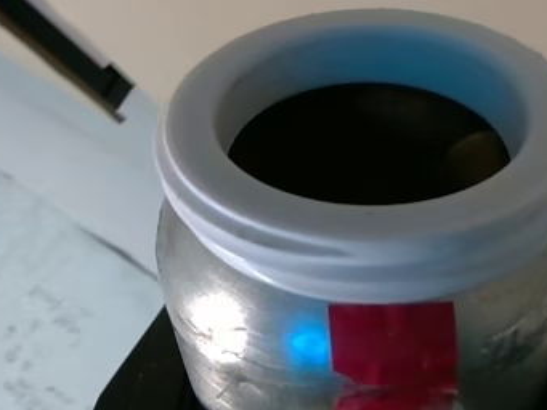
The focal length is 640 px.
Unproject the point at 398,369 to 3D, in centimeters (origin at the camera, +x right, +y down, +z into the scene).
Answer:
(1.3, 1.7, 6.6)

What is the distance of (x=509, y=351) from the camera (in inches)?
2.70

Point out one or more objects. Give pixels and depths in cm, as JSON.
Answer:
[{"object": "bottle", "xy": [369, 273], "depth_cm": 6.1}]

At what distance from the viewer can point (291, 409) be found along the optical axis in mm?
71

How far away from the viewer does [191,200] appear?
0.068m

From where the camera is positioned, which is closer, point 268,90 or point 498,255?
point 498,255

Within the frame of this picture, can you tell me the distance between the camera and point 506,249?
6.2 cm

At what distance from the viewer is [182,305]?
76 millimetres

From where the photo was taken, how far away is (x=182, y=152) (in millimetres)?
72

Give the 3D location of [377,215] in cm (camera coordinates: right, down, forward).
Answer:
(1.0, 0.1, 6.2)

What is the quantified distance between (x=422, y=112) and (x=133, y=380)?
5.5 centimetres

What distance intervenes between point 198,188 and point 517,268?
3.4 centimetres

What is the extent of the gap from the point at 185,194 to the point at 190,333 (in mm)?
18

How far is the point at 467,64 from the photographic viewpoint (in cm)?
8.2

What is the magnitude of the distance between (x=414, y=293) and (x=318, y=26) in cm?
4.1

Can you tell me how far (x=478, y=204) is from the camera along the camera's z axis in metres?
0.062
